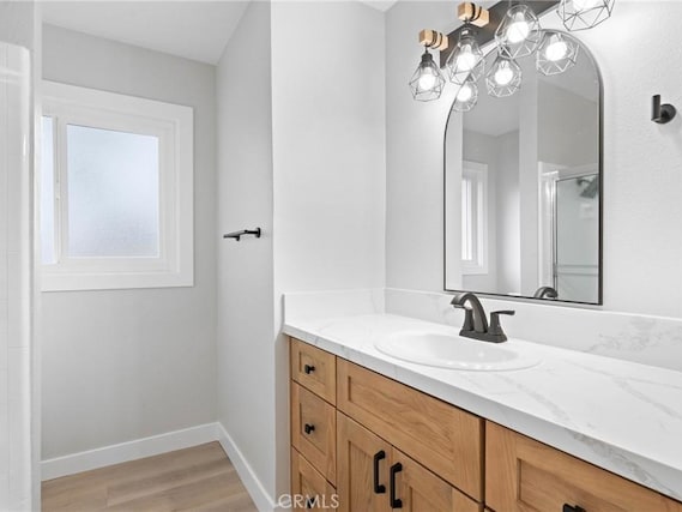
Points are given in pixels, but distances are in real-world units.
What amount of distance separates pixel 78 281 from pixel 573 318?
2298 mm

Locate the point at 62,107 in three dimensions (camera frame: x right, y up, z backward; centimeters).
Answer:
(-146, 78, -212)

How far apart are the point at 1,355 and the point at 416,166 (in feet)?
5.53

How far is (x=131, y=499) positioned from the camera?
1.91 meters

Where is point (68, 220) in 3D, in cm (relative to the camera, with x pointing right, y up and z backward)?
(-145, 19, -216)

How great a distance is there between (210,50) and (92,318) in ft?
5.38

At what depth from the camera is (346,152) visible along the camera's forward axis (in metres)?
1.85

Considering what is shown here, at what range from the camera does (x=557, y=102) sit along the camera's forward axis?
127cm

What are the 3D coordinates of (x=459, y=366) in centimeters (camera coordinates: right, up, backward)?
(29, -27, -98)

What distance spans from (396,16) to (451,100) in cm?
60

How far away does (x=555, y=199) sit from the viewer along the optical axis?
1.27 metres

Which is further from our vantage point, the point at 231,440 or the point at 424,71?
the point at 231,440

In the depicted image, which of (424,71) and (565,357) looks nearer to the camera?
(565,357)

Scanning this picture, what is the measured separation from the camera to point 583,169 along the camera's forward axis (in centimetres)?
119

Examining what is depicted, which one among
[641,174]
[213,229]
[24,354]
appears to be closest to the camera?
[641,174]

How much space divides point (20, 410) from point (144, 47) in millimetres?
1951

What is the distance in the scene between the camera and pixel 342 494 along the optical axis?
4.25 ft

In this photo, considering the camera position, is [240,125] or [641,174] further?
[240,125]

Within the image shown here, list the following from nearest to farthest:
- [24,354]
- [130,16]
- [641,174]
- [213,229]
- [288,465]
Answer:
[641,174] → [24,354] → [288,465] → [130,16] → [213,229]

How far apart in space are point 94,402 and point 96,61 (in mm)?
1846

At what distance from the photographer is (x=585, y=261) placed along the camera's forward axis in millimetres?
1182

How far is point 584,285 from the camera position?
3.88ft

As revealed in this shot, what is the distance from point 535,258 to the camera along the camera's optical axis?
4.41 ft
